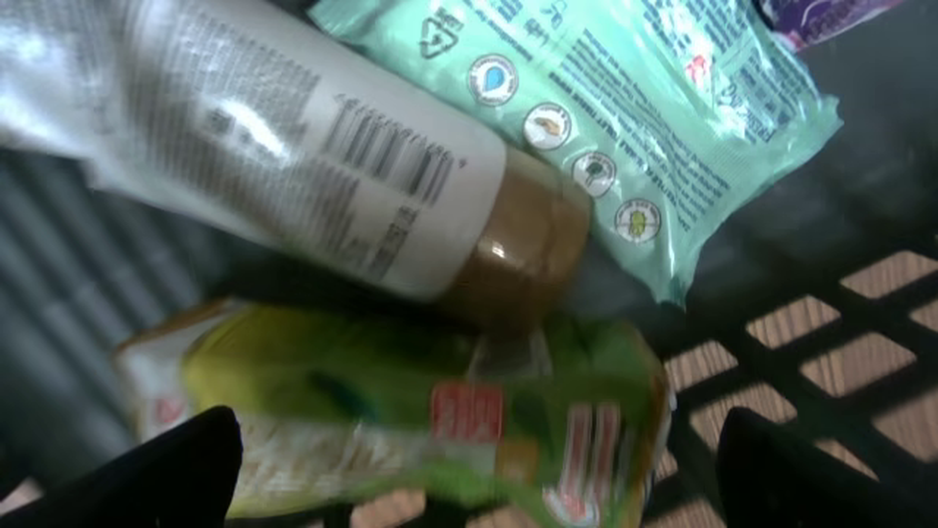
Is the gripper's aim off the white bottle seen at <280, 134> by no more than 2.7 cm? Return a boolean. False
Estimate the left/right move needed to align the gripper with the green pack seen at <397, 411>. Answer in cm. 1.7 cm to the left.
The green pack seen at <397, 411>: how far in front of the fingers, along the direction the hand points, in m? 0.017 m.
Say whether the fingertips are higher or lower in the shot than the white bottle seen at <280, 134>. Lower.
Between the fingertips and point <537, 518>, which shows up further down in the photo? Point <537, 518>.
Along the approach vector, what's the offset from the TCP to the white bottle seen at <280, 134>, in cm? 3.7 cm.
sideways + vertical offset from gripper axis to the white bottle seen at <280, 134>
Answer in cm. 4.2 cm to the left, 5.2 cm up.
